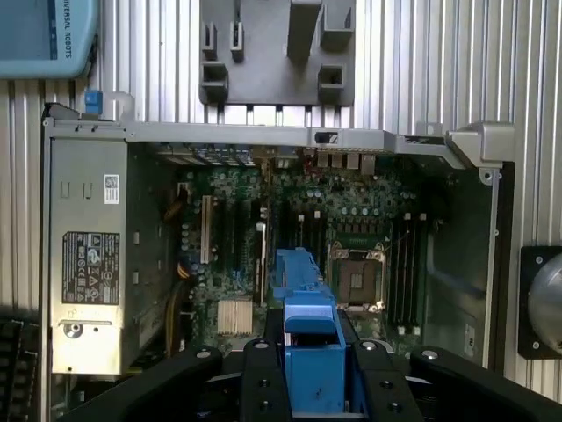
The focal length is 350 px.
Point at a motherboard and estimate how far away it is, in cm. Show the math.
Position in the image: (357, 215)
Opposite edges: (178, 252), (423, 253)
Span in the image = √((423 - 178)² + (253 - 252)²) = 245 px
Physical span ≈ 32.0 cm
Depth = focal length · physical span / span in the image = 350 · 32.0 / 245 = 45.7 cm
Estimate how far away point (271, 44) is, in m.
0.45
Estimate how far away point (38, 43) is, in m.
0.42
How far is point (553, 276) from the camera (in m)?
0.46
